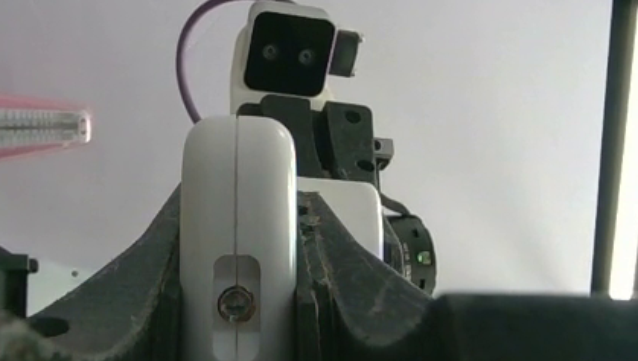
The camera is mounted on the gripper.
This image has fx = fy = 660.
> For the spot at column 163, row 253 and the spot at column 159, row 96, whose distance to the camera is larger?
the spot at column 159, row 96
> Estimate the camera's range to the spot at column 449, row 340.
about 3.5 cm
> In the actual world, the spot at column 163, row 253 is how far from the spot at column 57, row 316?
about 2.6 cm
